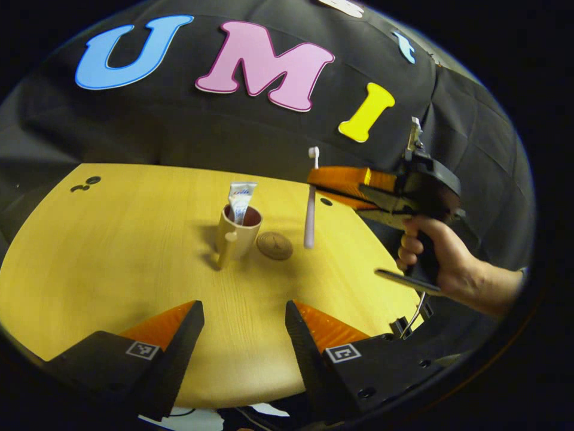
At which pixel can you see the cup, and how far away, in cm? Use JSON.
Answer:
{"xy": [238, 232], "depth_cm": 31.4}

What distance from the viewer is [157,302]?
0.724ft

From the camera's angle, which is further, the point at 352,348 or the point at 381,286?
the point at 381,286

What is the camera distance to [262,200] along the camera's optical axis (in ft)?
1.940

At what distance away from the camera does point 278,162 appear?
0.685 m

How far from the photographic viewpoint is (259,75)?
0.389 m

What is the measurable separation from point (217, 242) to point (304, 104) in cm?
52.4

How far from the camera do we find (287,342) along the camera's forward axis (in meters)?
0.261

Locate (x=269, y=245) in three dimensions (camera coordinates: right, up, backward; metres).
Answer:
(-0.040, -0.079, -0.442)

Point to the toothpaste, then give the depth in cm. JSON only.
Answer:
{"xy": [241, 199], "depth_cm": 32.0}

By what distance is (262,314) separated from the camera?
292 millimetres

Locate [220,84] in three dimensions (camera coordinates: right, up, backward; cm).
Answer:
(-15.3, 40.2, -37.7)

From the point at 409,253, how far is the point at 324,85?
57.2 cm

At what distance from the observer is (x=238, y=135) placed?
54.3 cm

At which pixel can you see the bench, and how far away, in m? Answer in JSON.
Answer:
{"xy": [118, 263], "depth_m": 0.230}

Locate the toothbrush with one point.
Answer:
(310, 206)

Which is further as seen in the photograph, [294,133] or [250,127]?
[294,133]

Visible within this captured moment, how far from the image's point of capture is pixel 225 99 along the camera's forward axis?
427 mm

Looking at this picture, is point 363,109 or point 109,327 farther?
point 363,109

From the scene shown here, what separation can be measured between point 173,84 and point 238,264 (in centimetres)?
54.7

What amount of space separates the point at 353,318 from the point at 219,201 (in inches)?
18.91

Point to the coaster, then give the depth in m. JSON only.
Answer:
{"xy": [275, 246], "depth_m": 0.448}
